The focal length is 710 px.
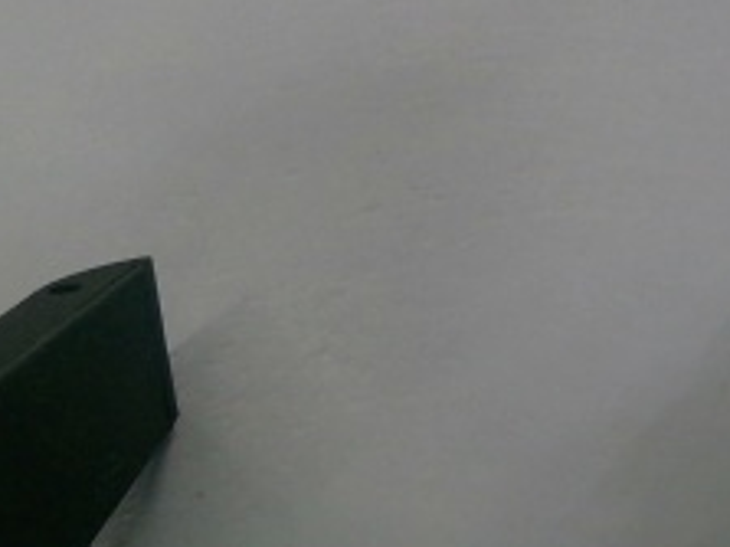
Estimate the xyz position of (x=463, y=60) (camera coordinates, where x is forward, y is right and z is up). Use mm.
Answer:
(124, 17, 37)

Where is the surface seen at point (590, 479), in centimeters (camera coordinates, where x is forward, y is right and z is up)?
(9.0, 3.0, -2.7)

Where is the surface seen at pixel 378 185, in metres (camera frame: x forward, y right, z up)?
(0.115, 0.002, 0.014)

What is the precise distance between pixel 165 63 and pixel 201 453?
0.069 m

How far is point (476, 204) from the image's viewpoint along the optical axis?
0.365ft

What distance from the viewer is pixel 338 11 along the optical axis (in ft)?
0.433

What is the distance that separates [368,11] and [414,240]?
1.89 inches

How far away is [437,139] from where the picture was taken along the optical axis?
11.7 cm

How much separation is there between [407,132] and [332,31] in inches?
1.02

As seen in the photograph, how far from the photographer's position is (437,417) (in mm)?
96

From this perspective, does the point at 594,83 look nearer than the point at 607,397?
No

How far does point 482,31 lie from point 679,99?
37 millimetres

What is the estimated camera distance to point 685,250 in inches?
4.09

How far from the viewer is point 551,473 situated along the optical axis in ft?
0.299

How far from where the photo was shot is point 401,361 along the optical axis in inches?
3.96

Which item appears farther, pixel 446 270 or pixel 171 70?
pixel 171 70

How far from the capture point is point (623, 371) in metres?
0.096

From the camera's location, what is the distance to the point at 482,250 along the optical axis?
0.107 m

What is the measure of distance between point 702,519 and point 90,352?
0.249 ft

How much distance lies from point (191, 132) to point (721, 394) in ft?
0.302
